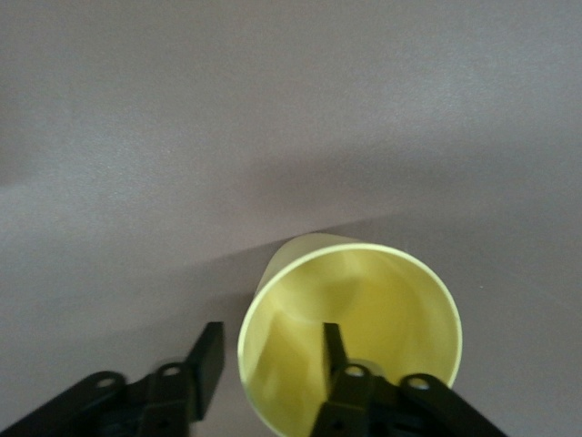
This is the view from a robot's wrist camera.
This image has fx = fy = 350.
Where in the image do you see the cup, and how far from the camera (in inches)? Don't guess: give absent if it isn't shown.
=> (x=351, y=309), 7.8 inches
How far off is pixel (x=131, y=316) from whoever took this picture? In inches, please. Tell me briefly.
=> From the lens, pixel (x=131, y=316) is about 7.5 inches away.
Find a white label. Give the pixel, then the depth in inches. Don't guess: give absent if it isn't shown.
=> absent
